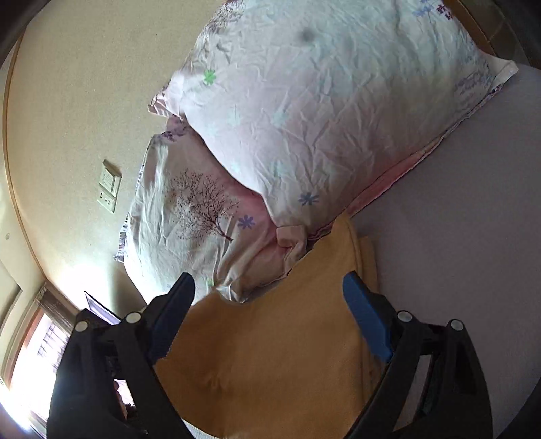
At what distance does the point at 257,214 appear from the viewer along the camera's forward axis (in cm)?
33.9

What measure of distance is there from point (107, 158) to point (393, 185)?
2.181 ft

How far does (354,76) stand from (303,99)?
0.057 meters

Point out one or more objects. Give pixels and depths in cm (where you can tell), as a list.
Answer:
- socket plate (110, 191): 49.9 cm
- sheet (473, 216)

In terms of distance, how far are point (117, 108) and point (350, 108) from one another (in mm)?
511

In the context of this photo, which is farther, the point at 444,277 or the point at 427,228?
the point at 427,228

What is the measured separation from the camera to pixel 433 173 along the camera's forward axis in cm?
17.7

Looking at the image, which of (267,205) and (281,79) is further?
(267,205)

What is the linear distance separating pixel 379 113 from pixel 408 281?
0.532ft

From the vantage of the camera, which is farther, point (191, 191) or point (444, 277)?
point (191, 191)

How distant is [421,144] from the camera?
19.1 centimetres

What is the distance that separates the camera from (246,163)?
25.3cm

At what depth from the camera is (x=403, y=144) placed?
0.630 feet

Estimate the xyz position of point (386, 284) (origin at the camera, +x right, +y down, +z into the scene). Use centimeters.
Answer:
(10.8, 5.8, 16.3)

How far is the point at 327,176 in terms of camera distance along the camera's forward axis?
0.228 m

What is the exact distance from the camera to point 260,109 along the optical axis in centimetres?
20.1

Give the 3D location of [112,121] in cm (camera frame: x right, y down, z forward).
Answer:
(-40.0, -25.2, 37.1)

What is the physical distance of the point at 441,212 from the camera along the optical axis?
0.485 ft
